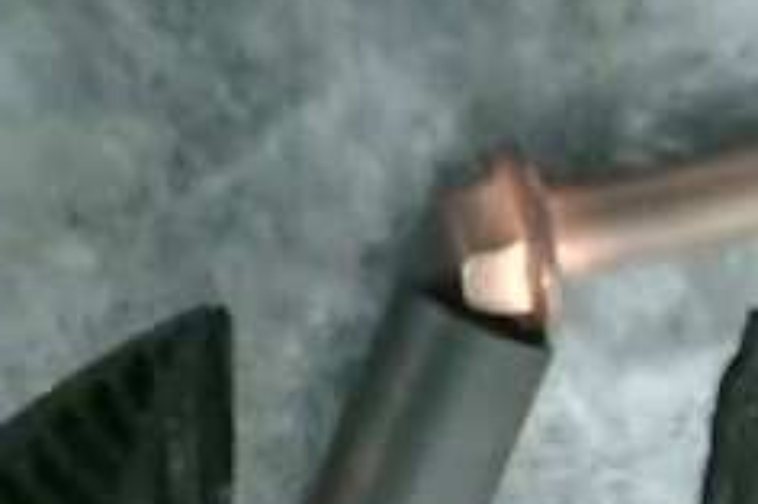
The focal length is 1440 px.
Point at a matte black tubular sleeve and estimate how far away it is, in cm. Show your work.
Position in the image: (406, 486)
Endpoints: (336, 437), (490, 501)
Apparent size = sqrt((490 - 336)^2 + (501 - 437)^2) = 167 px
Real size ≈ 1.7 cm
Distance = focal length * real size / apparent size = 1440 * 1.7 / 167 = 14.7 cm
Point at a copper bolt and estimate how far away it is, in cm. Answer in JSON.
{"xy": [518, 229], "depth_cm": 14.2}
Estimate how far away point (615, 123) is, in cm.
15.6
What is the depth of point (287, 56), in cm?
15.6
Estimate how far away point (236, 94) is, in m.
0.156
